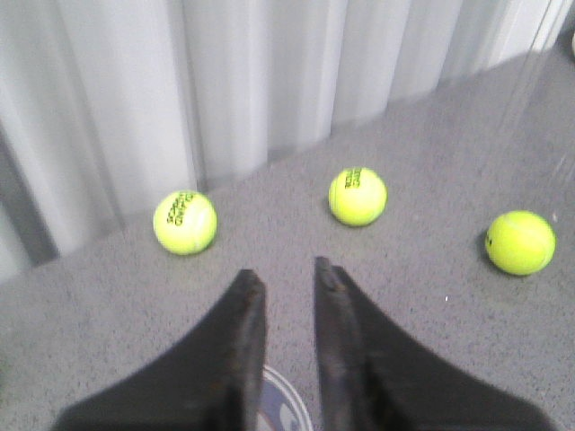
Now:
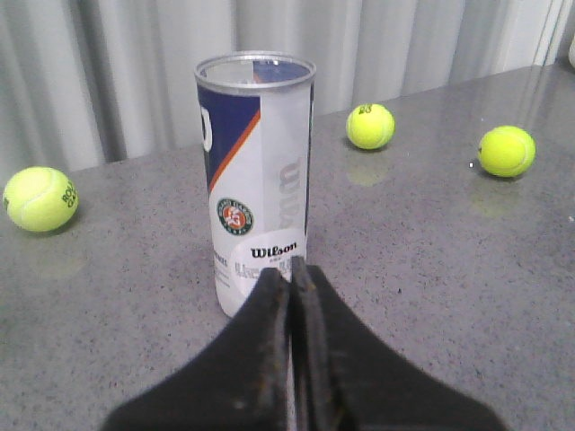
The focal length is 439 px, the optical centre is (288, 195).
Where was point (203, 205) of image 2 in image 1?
hidden
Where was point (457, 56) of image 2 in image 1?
[450, 52]
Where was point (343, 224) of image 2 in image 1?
hidden
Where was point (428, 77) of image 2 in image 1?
[416, 82]
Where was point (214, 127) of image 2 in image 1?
out of view
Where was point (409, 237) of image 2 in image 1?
hidden
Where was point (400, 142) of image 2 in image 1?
[392, 209]
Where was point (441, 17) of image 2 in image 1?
[436, 16]
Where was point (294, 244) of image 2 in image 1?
out of view
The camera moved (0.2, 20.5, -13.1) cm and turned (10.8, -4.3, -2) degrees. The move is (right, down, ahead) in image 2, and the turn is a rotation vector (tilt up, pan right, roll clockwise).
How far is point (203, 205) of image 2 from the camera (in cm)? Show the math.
Same point in image 1: hidden, so can't triangulate
Depth ≈ 51.3 cm
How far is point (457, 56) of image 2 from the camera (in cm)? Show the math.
Same point in image 1: (450, 52)
Lens distortion: small
With the camera's turn undone = (450, 52) rotated by (-10.8, 4.3, 2) degrees = (484, 142)
Shift in y = 142 - 56 = 86 px
Pixels from centre = 142 - 195 = -53 px
Depth = (focal length × move down - pixels from centre × move ahead) / shift = (439 × 20.5 - (-53) × (-13.1)) / 86 = (8999.5 - 694.3) / 86 = 8305.2 / 86 = 96.6 cm
